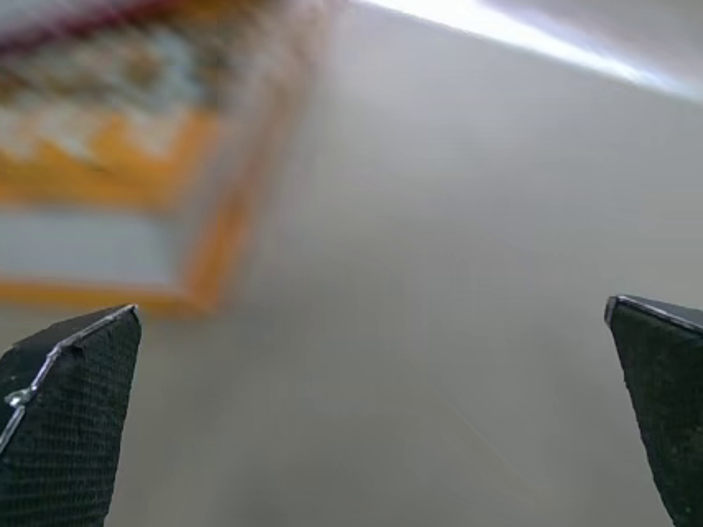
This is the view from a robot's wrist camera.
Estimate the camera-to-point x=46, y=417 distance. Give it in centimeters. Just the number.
6.8

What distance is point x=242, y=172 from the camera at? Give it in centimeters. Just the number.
17.9

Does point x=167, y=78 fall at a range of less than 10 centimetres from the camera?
No.

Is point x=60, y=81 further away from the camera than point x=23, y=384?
Yes.

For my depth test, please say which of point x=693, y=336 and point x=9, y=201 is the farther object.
point x=9, y=201

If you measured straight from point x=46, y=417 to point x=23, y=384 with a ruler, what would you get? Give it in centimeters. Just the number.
0.4

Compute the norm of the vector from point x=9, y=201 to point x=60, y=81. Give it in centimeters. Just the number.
4.9

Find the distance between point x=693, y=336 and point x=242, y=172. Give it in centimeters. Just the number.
12.6

